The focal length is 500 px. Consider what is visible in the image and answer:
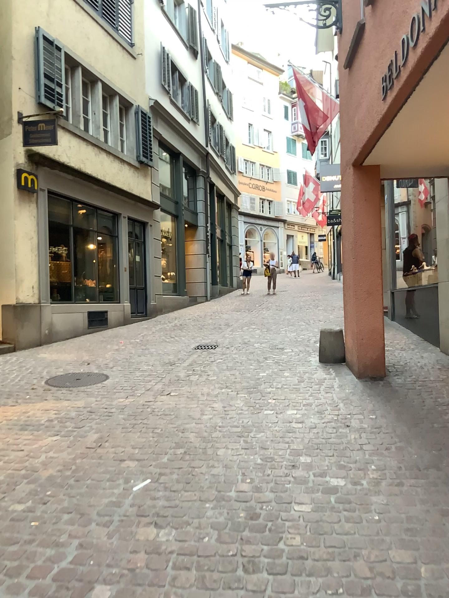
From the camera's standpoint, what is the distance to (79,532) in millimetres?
2463

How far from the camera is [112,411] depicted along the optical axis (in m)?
4.53

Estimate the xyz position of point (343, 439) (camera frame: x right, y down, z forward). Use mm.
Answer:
(845, 1033, 3504)

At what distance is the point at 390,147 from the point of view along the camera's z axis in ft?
14.8

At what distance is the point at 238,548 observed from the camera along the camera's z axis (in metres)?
2.25

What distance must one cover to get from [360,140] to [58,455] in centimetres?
362

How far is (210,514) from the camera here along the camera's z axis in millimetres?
2568

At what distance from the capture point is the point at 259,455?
329 cm

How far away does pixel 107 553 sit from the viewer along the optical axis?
89.2 inches

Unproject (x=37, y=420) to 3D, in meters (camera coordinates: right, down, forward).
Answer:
(-1.64, 1.13, 4.38)

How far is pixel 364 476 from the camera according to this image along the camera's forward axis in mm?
2900

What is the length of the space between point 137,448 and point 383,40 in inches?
135

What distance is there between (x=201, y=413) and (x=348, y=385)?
154cm

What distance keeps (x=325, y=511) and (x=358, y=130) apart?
3.37 metres

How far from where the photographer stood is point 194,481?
9.73ft

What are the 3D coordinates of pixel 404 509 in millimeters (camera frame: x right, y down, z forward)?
(913, 1095, 2514)

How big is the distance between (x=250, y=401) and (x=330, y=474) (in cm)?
167
